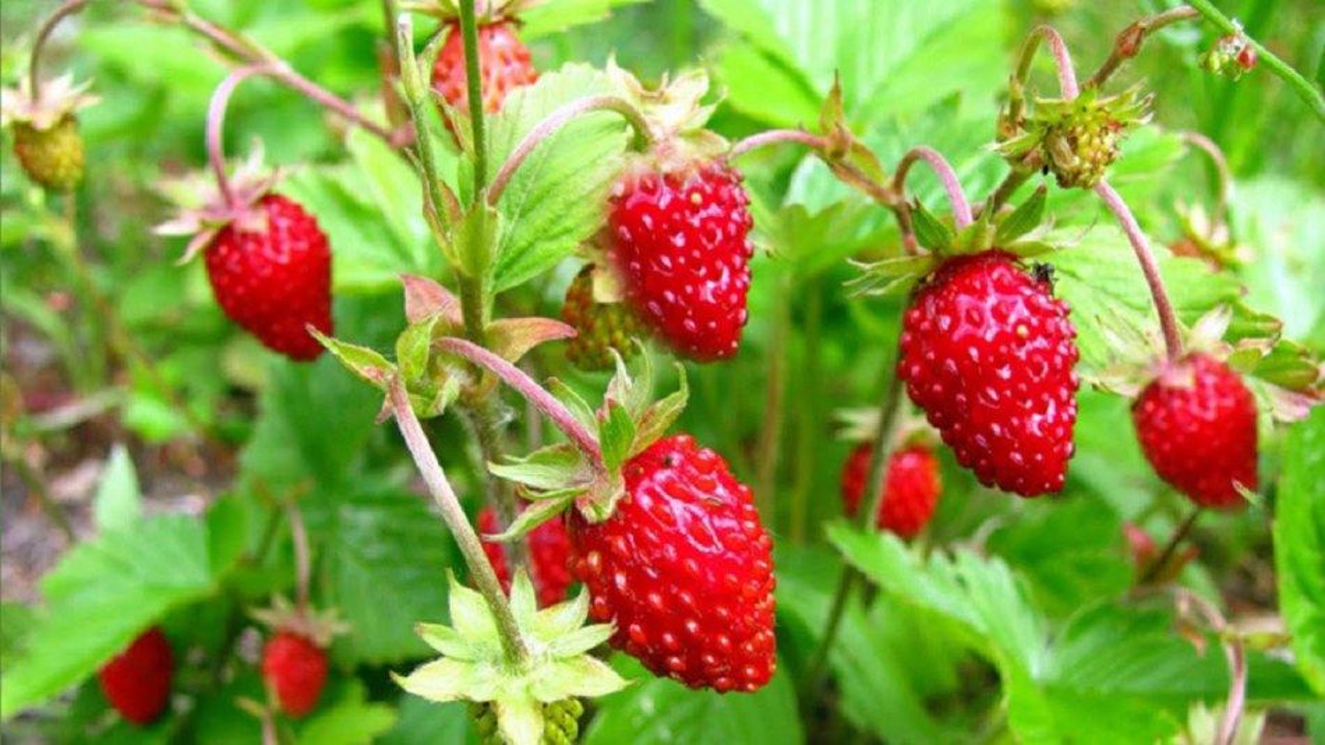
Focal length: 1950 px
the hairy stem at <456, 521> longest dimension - 1.9 centimetres
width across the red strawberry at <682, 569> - 1.3 centimetres
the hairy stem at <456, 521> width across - 0.1 centimetres
